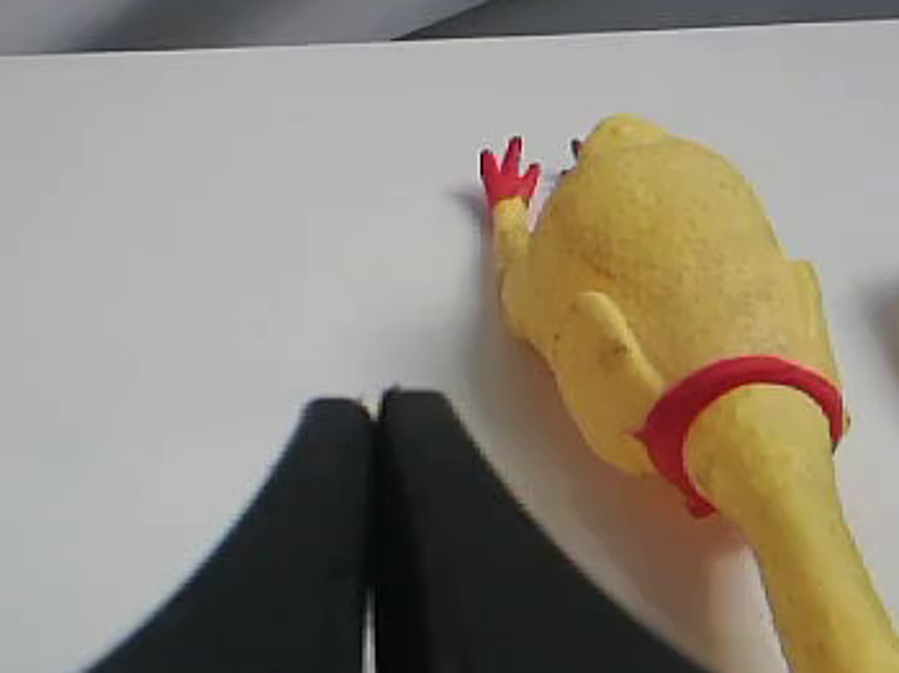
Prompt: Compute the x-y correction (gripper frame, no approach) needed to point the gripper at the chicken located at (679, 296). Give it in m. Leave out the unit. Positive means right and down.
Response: +0.081, +0.069

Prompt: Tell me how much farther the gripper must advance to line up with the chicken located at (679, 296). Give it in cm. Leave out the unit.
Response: 20.3

